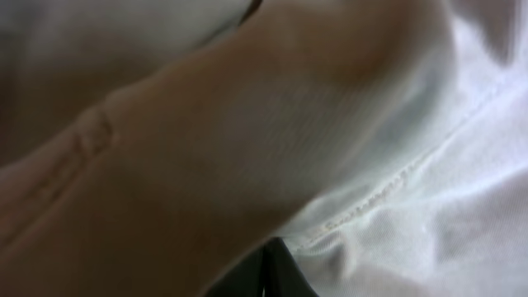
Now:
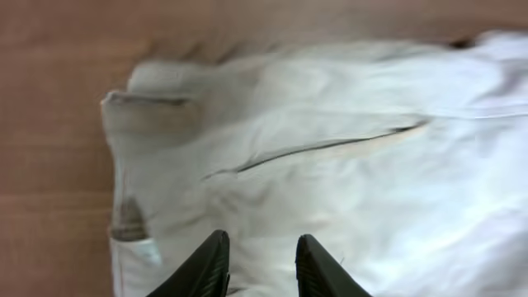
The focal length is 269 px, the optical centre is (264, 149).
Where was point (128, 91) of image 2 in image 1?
out of view
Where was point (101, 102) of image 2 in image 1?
out of view
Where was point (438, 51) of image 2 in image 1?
out of view
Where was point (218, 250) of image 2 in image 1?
on the gripper
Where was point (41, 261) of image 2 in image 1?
out of view
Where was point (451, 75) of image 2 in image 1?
out of view
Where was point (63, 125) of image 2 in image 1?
out of view
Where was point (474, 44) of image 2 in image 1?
out of view
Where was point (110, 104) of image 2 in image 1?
out of view
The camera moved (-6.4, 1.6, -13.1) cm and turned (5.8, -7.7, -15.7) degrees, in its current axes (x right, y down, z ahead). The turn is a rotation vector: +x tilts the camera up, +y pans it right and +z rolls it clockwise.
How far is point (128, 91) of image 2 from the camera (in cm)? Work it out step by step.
In image 1: out of view, so can't triangulate
Depth ~ 21.1 cm
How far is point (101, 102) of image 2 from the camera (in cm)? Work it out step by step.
In image 1: out of view, so can't triangulate
Depth ~ 21.1 cm
